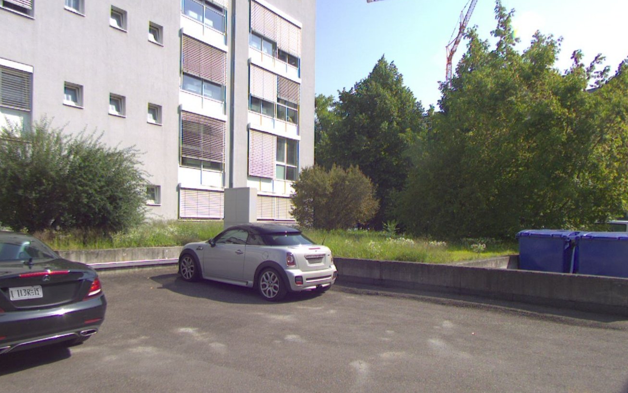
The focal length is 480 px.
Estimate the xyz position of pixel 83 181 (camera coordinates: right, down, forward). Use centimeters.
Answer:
(-520, -32, 1036)

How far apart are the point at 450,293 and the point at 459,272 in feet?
1.52

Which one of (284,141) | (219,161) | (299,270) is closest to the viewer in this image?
(299,270)

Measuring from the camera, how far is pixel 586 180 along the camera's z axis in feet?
55.9

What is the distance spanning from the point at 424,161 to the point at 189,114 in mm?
9641

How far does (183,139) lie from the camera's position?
2340 cm

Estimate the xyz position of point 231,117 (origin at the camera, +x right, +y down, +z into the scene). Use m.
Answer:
(-3.83, -3.52, 21.96)

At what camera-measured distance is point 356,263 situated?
1062 cm

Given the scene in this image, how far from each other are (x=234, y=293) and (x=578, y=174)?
44.9 ft

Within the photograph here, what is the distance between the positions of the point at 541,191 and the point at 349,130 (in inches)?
740

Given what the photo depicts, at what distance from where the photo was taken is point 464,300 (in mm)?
8508

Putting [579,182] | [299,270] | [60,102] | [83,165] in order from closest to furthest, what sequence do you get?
[299,270], [83,165], [60,102], [579,182]

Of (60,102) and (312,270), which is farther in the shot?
(60,102)

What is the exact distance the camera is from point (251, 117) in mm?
23268

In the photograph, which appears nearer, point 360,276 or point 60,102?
point 360,276

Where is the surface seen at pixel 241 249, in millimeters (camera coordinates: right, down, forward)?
(-1402, 977, 9049)

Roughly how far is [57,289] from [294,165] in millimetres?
22235

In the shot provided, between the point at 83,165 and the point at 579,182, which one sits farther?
the point at 579,182

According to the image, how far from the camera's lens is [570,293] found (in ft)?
26.4

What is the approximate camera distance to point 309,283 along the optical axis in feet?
29.1

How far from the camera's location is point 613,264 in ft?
38.2

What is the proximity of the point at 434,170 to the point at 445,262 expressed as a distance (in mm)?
8683

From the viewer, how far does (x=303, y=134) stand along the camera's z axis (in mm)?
27017
